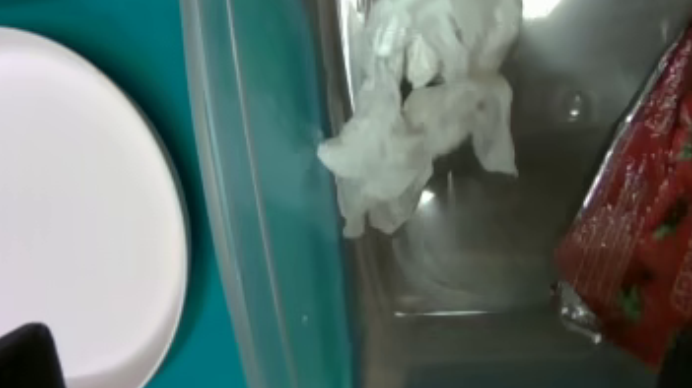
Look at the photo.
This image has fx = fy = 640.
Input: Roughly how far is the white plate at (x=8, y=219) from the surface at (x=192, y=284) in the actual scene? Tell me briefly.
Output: About 9.6 cm apart.
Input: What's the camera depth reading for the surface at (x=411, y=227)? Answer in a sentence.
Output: The camera is 25.8 cm from the surface at (x=411, y=227).
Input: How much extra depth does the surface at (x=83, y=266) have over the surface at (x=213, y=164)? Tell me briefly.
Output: Looks like 13.7 cm.
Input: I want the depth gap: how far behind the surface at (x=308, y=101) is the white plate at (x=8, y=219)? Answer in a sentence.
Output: The gap is 7.8 cm.
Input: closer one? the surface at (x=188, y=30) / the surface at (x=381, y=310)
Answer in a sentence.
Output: The surface at (x=188, y=30) is closer to the camera.
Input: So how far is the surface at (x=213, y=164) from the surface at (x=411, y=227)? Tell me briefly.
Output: About 11.3 cm apart.
